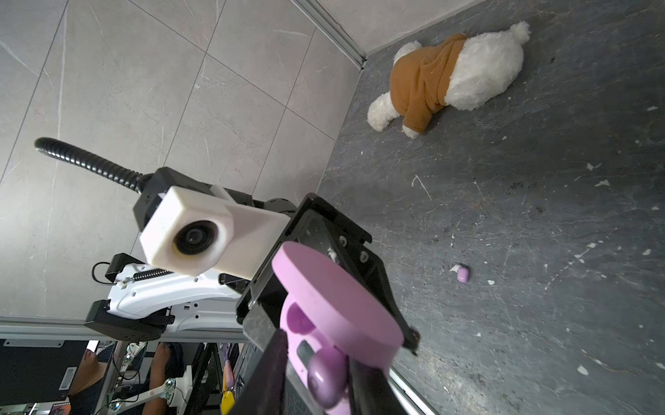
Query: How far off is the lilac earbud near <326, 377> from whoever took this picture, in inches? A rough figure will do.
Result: 3 inches.
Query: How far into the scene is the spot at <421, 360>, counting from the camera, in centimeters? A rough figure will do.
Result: 38 centimeters.
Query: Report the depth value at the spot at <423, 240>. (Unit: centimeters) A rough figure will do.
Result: 44 centimeters.
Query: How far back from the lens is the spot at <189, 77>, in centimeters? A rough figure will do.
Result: 62 centimeters.
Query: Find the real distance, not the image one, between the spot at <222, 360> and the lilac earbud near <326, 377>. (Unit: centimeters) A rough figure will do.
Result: 112 centimeters.
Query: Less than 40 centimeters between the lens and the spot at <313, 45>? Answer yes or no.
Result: No.
